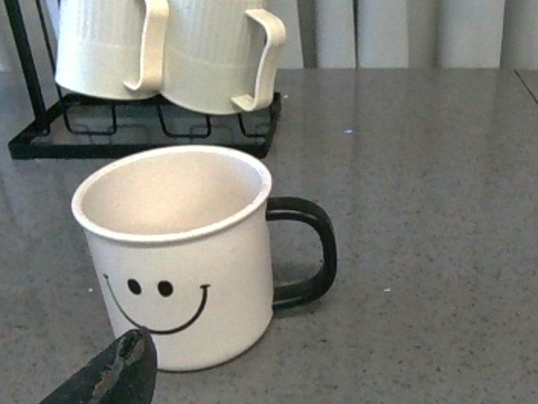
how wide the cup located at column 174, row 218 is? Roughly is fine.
Roughly 11 centimetres.
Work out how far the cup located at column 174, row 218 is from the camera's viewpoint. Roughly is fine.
34 centimetres.
